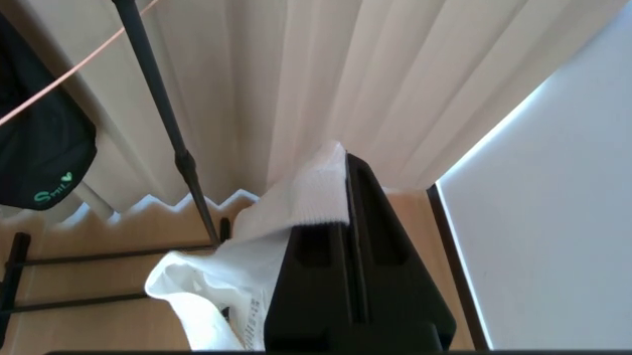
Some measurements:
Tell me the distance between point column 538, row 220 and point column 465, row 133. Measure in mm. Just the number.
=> 381
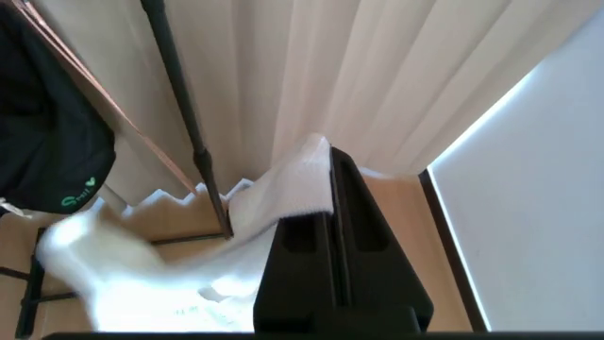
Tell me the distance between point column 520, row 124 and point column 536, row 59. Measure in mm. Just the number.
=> 218
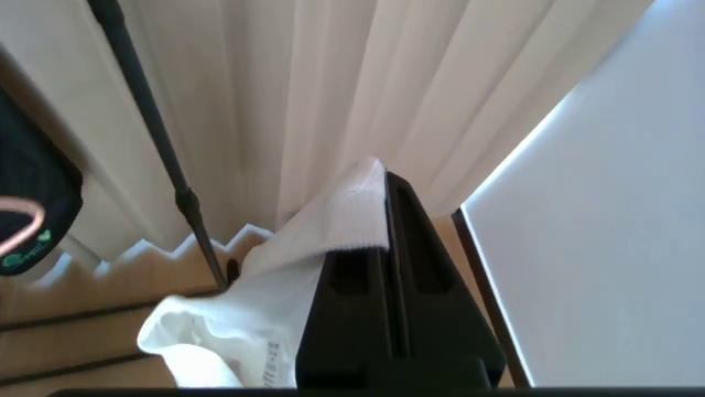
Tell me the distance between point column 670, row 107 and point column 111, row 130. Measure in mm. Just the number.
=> 1239
